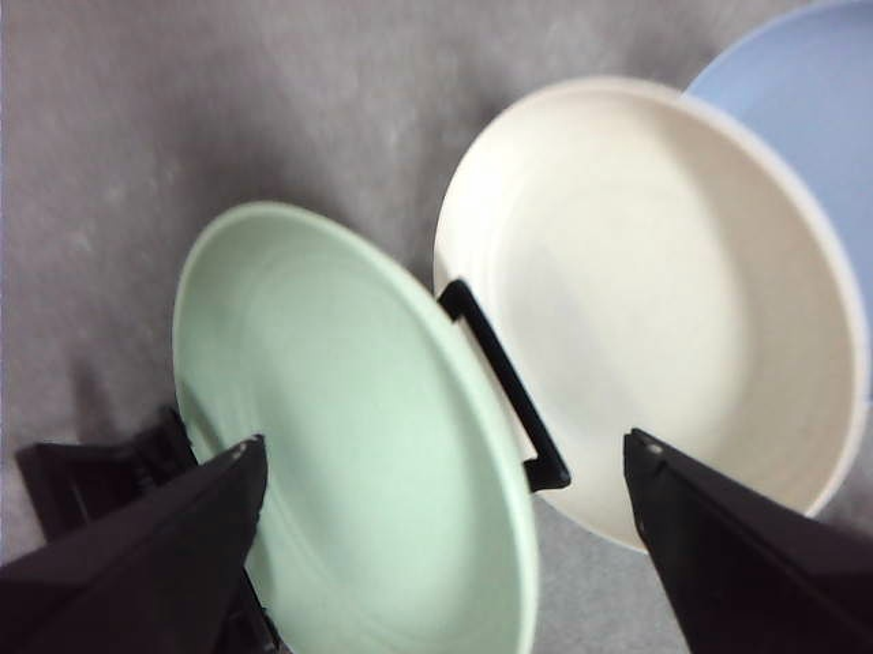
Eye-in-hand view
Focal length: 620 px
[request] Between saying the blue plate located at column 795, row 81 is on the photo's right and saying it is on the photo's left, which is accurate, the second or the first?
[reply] the first
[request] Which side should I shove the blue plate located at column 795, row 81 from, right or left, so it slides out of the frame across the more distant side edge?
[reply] right
